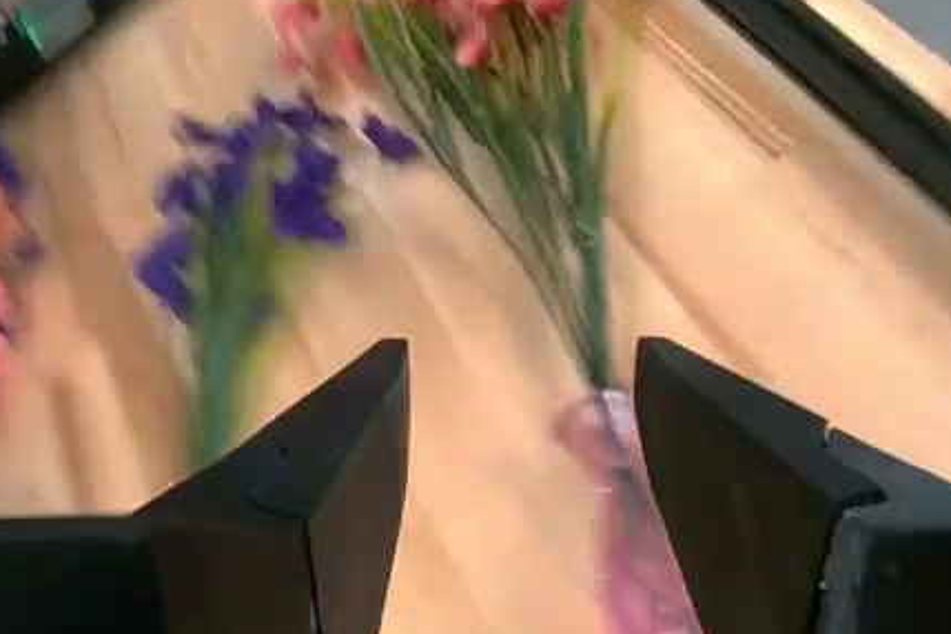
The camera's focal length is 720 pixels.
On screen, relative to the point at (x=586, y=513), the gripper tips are higher.
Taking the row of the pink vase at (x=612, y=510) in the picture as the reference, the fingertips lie above it.
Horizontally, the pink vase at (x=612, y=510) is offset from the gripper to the right.
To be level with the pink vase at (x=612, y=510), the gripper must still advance 12 centimeters.
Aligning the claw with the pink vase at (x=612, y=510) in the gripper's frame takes 4 centimeters right and 13 centimeters down.
